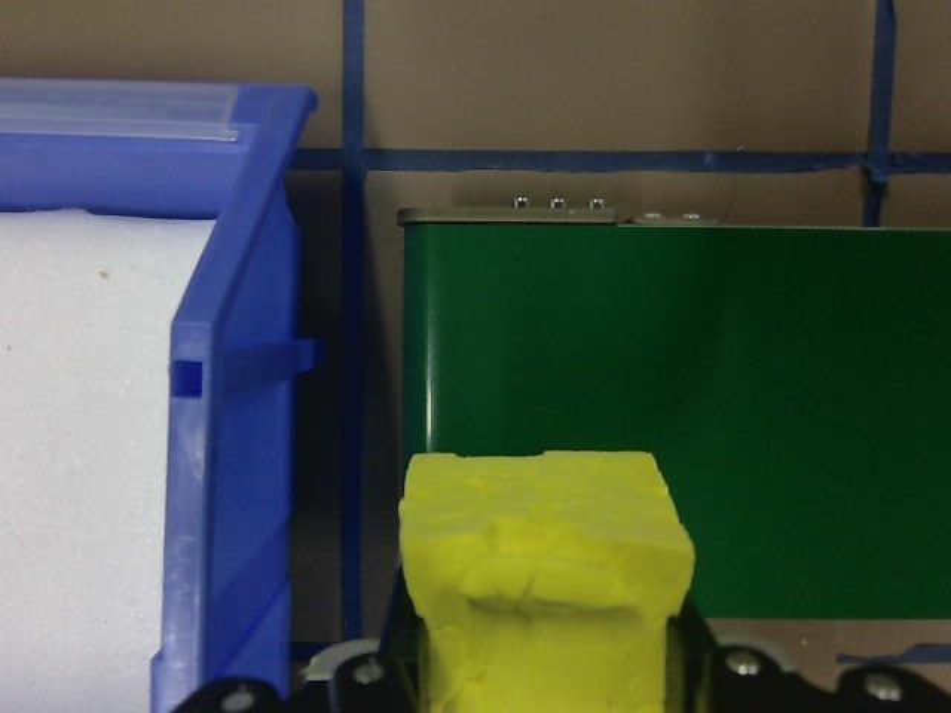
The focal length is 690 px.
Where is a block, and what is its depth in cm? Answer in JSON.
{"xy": [544, 563], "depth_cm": 12.9}
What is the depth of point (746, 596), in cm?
24.4
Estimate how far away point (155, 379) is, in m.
0.276
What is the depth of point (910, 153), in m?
0.298
